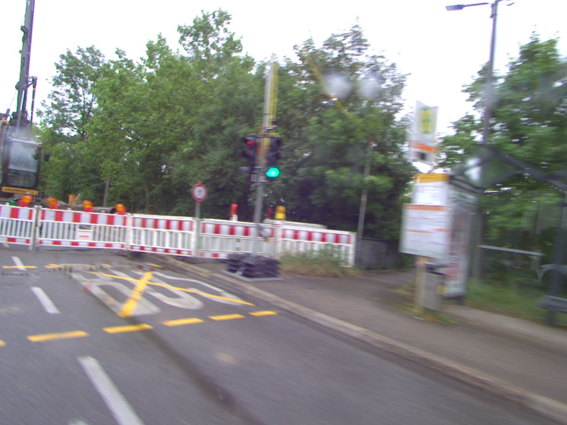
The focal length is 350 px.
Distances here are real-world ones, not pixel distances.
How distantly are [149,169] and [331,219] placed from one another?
36.4 feet

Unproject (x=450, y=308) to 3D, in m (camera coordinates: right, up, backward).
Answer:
(3.24, -1.79, -6.76)

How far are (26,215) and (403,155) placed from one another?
10.9 metres

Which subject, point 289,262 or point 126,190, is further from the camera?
point 126,190

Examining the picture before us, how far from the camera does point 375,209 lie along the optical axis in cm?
1063

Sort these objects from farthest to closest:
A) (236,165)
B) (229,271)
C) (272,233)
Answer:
(236,165), (272,233), (229,271)

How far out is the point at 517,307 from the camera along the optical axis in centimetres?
724

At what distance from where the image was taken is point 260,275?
7355 millimetres

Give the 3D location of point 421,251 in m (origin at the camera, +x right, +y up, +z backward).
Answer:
(2.33, -0.64, -5.91)

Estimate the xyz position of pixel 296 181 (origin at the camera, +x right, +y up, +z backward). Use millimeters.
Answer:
(437, 999, -11626)

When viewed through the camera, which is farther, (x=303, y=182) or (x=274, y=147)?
(x=303, y=182)

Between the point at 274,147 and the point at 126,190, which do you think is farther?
the point at 126,190

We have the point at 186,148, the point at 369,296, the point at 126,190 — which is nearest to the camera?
the point at 369,296

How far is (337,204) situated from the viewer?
11166 mm

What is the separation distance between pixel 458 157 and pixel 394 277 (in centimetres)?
379

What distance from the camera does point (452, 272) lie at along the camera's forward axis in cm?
660

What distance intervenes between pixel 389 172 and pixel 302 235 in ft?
11.4

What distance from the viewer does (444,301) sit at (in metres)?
5.82

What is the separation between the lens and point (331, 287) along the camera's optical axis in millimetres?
7648

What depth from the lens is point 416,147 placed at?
5.46m

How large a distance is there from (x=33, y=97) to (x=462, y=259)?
131 ft

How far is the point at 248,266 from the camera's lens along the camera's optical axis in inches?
294

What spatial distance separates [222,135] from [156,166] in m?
5.56
